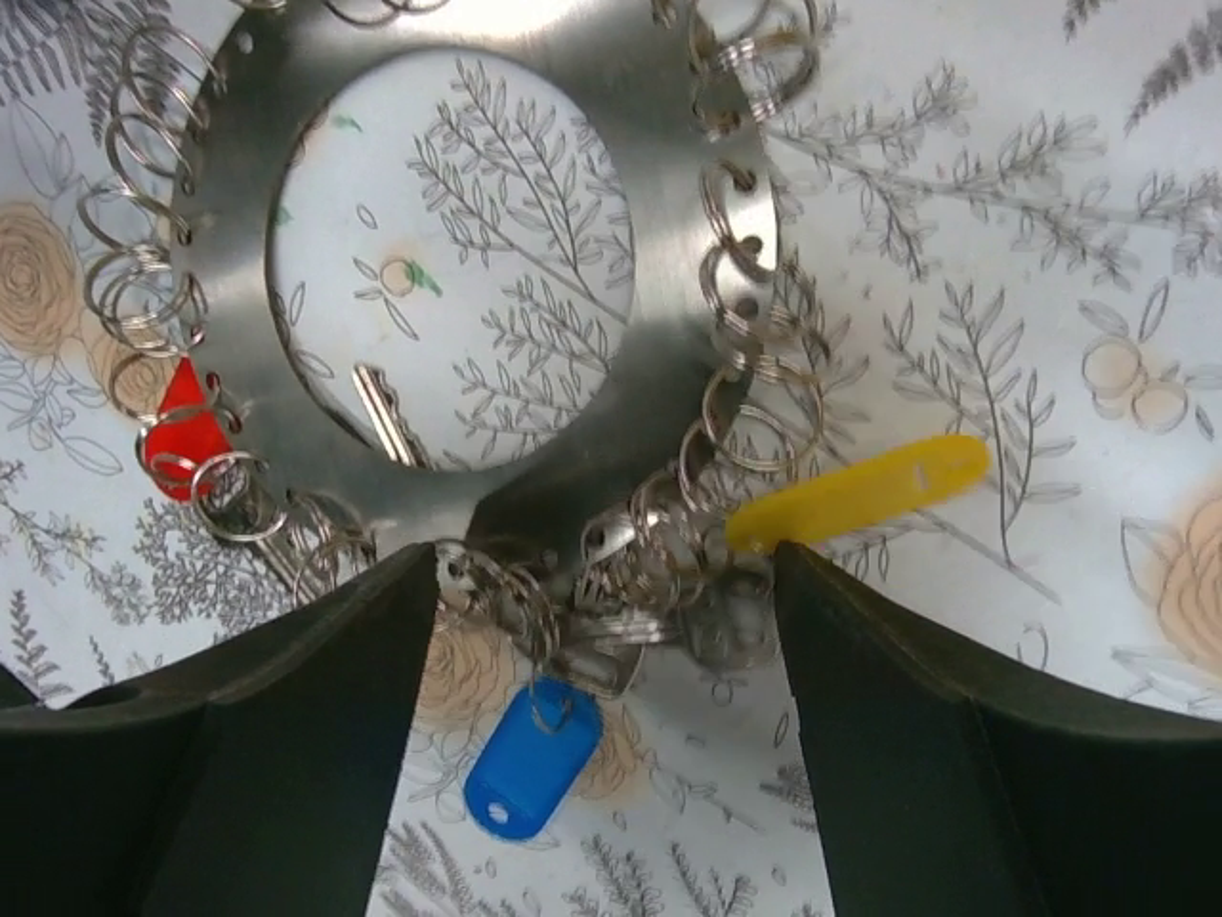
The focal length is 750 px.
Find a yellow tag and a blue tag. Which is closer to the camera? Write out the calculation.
Yellow tag: pixel (927, 472), depth ≈ 13.9 cm
Blue tag: pixel (527, 765), depth ≈ 17.0 cm
Depths: 13.9 < 17.0
Answer: yellow tag
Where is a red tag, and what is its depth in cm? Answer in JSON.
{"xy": [193, 438], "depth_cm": 18.9}
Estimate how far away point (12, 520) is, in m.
0.215
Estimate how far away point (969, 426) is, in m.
0.137
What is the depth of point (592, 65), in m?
0.142
